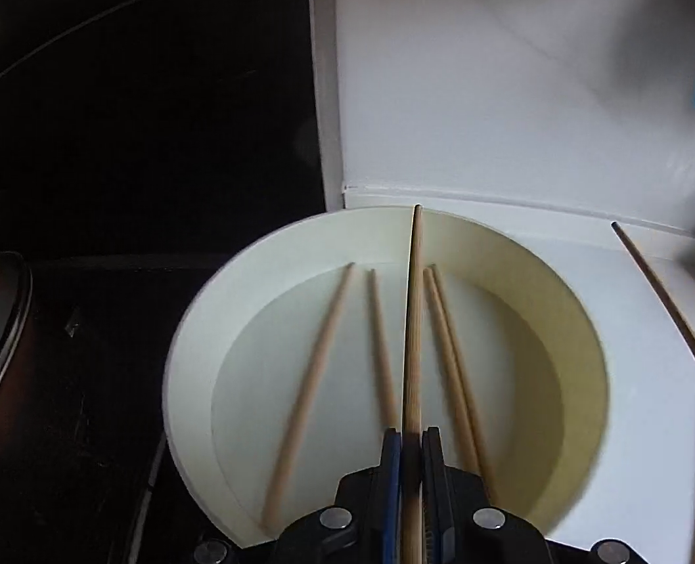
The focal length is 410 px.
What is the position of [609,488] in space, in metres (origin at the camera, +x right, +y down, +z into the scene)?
(0.189, 0.148, 0.220)

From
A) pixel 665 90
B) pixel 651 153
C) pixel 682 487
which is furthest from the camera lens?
pixel 651 153

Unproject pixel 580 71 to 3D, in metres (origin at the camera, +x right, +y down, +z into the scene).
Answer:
(0.207, -0.210, 0.299)

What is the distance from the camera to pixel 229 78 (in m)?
0.288

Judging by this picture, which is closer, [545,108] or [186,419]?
[186,419]

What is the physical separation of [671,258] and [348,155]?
1.371 feet

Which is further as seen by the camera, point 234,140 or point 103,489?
point 234,140

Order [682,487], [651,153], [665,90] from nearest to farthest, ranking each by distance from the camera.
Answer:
[682,487], [665,90], [651,153]

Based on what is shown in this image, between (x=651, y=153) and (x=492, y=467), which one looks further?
(x=651, y=153)

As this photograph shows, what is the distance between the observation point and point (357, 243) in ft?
1.156

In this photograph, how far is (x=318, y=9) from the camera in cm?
25.9

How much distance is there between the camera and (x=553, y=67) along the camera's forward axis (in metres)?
0.305

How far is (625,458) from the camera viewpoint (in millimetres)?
234

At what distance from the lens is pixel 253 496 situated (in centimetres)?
22.5

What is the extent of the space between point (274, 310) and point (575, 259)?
323 mm

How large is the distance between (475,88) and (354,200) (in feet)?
0.582

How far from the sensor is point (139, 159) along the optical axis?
0.350 meters

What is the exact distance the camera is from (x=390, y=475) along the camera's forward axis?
91 millimetres

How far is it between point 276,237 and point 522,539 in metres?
0.291

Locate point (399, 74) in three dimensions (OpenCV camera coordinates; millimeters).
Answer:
(41, -199, 347)

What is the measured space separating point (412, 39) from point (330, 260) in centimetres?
21.9

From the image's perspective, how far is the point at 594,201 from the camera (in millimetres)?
390

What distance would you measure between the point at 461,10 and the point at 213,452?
0.404 meters
